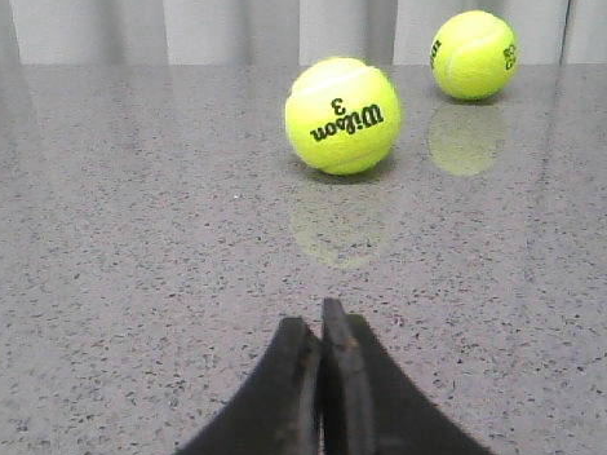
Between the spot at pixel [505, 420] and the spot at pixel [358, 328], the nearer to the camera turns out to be the spot at pixel [358, 328].
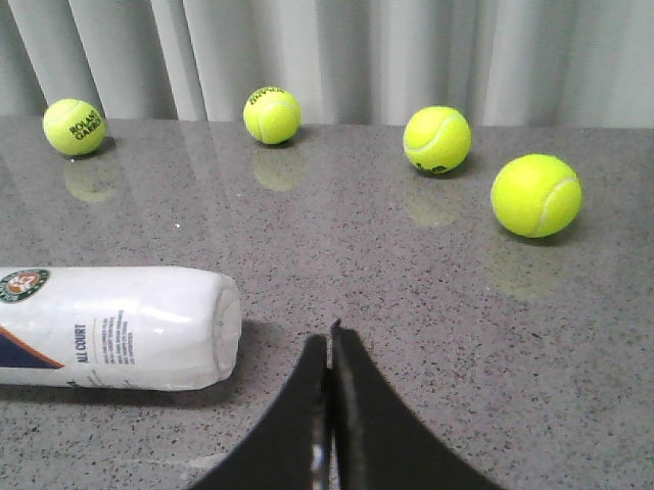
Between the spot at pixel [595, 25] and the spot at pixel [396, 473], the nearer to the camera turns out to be the spot at pixel [396, 473].
